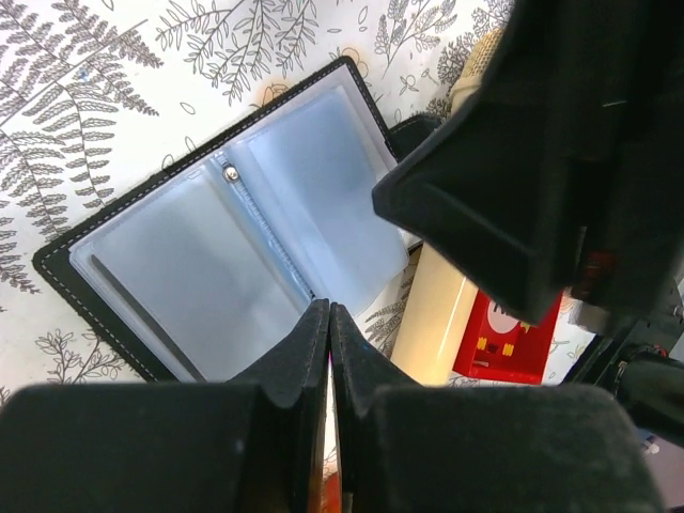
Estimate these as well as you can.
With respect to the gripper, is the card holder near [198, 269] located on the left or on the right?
left
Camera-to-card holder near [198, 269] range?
17.0 cm
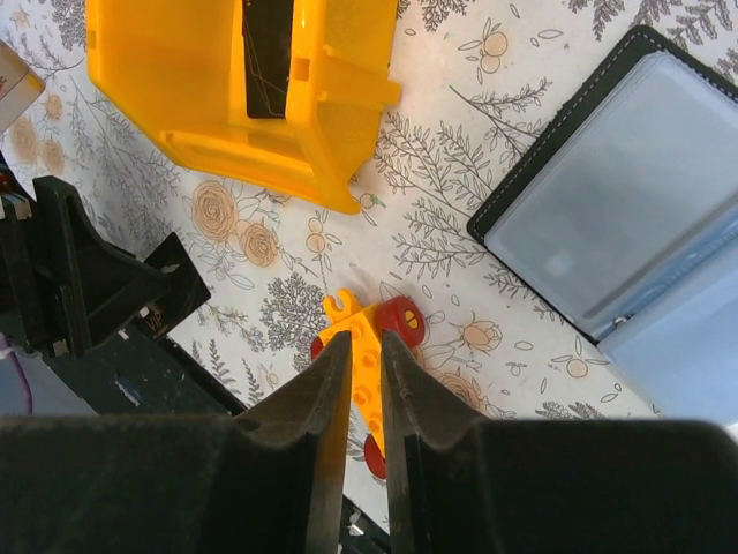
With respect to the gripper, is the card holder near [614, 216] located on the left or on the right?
right
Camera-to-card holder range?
17.9 cm
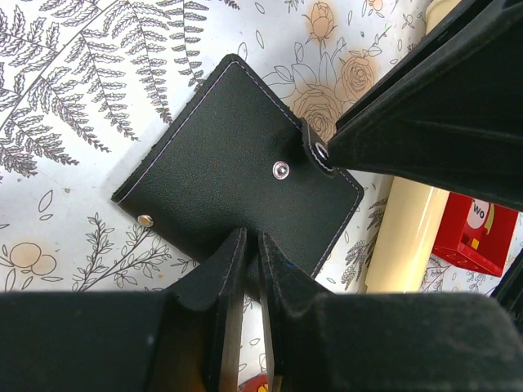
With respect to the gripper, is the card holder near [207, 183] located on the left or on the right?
left
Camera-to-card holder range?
14.0 cm
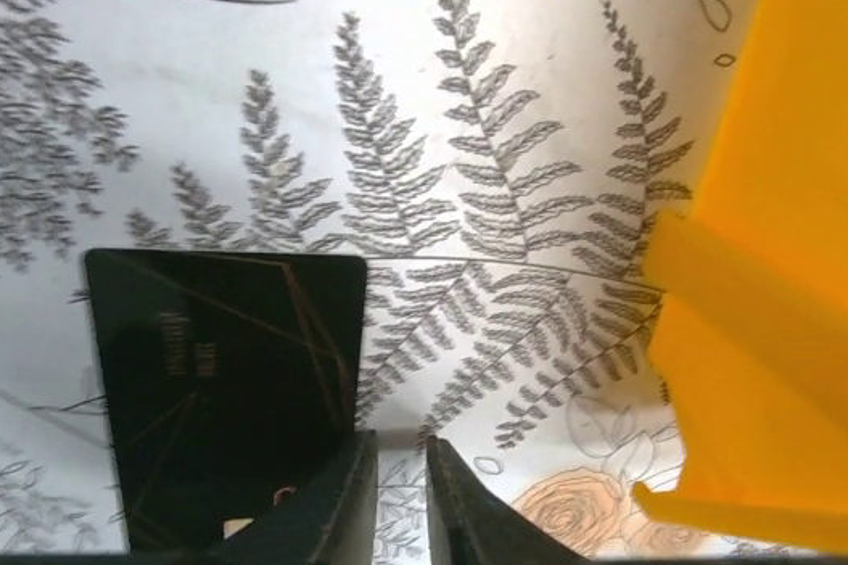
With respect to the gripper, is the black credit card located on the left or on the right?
left
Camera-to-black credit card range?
13.2 cm
